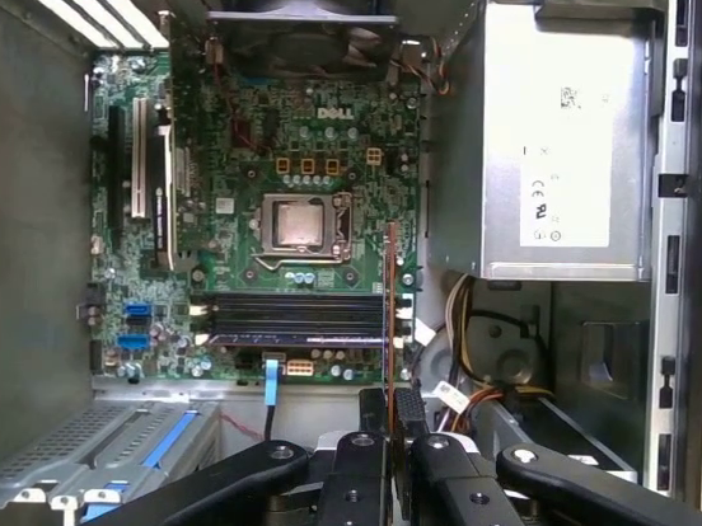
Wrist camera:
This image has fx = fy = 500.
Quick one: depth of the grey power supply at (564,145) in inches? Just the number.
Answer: 9.2
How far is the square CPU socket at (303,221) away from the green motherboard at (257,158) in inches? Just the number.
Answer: 2.3
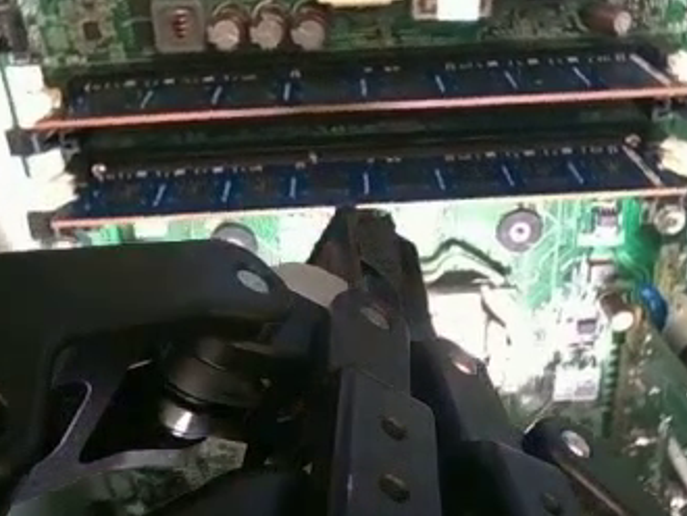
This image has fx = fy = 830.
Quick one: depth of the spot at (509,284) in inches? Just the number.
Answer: 8.8
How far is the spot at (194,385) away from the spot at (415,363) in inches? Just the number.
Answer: 1.3
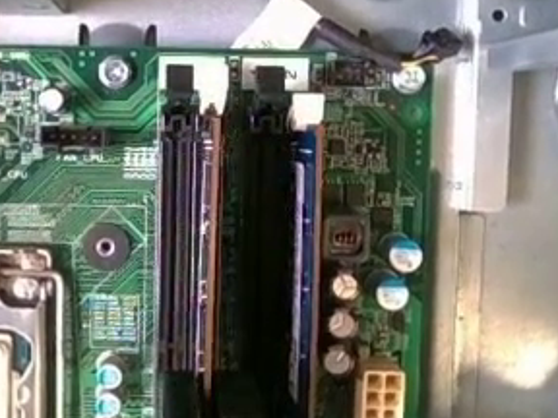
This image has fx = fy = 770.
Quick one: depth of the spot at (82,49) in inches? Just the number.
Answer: 7.1
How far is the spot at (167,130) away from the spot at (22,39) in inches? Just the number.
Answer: 2.1
